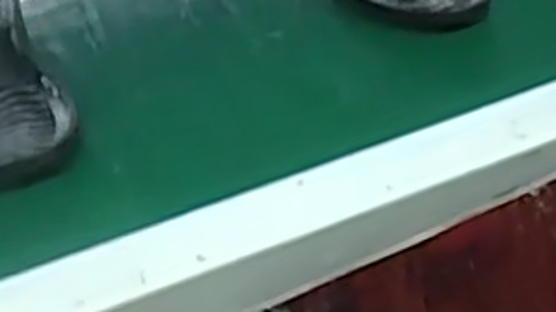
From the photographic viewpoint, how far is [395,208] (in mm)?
494

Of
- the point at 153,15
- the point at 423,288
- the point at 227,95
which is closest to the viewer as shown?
the point at 423,288

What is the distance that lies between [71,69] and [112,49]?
30 millimetres

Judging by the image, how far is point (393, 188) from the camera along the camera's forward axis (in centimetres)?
50.4

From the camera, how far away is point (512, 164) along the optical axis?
51.2 cm

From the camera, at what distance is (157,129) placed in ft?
1.92

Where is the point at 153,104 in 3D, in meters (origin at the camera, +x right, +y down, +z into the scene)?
(-0.066, -0.027, 0.597)

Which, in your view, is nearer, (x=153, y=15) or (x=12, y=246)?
(x=12, y=246)

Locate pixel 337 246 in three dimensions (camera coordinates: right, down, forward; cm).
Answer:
(2.6, 4.0, 49.3)

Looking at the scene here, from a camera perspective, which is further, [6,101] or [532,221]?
[6,101]

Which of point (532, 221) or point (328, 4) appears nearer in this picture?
point (532, 221)

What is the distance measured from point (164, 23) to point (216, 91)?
0.09 metres

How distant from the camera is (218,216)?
0.51m

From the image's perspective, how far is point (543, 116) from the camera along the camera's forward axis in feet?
1.76

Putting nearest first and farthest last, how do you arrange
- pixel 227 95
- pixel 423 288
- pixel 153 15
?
pixel 423 288, pixel 227 95, pixel 153 15

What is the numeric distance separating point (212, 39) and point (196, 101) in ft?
0.20

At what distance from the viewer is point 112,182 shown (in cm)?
55.8

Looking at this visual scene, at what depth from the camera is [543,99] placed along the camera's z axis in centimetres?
54.7

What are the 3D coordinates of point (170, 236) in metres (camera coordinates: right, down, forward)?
(-0.048, 0.036, 0.497)

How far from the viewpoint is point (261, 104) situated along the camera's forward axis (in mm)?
599

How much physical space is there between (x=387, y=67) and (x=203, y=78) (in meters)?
0.10

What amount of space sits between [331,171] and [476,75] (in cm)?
14.0

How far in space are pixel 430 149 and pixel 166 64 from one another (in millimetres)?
178
